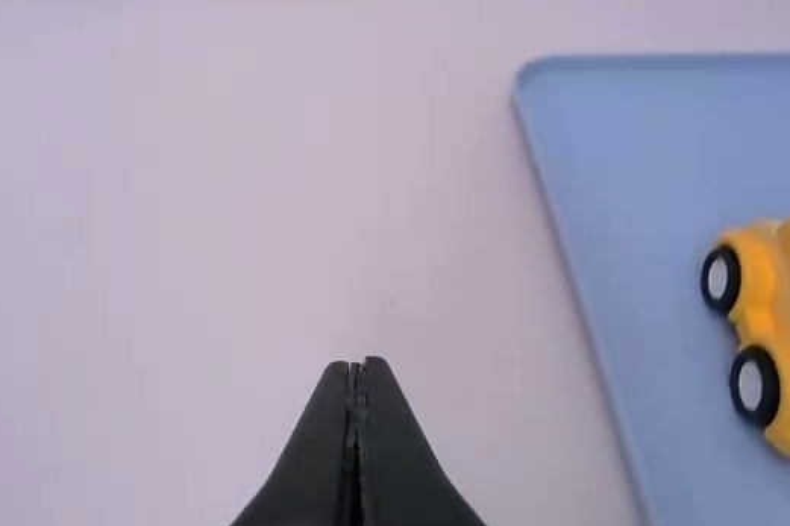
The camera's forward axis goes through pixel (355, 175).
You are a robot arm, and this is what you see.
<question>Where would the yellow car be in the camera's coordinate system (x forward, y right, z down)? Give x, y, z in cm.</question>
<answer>(23.2, 16.3, 3.9)</answer>
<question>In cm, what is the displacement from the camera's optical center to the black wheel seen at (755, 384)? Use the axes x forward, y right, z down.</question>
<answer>(21.8, 14.8, 7.7)</answer>
